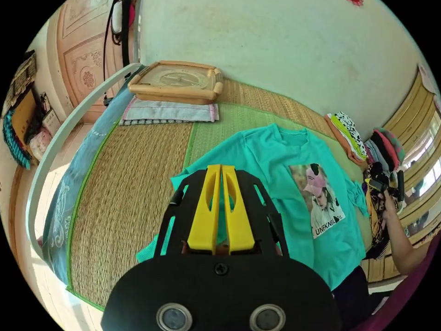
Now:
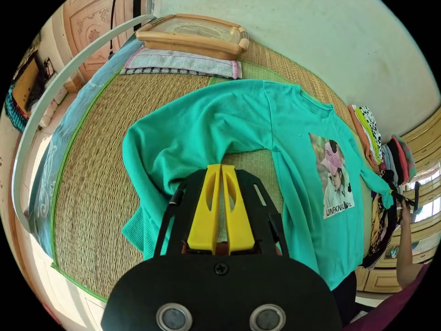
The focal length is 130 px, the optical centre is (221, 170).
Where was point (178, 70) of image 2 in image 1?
[166, 120]
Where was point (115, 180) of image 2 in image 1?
[125, 214]
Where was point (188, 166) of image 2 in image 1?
hidden
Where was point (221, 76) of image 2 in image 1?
[201, 121]
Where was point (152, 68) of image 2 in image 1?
[145, 120]
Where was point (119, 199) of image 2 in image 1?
[130, 228]
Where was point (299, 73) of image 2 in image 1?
[271, 101]
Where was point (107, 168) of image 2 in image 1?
[118, 205]
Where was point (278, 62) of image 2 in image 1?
[251, 95]
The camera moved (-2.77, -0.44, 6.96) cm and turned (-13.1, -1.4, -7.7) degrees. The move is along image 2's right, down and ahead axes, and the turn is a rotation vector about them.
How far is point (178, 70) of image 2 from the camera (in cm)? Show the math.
In image 1: (166, 120)
Lens distortion: too large to triangulate
Depth ≈ 28.0 cm
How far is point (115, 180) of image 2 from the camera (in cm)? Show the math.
In image 1: (125, 214)
Lens distortion: too large to triangulate
Depth ≈ 18.9 cm
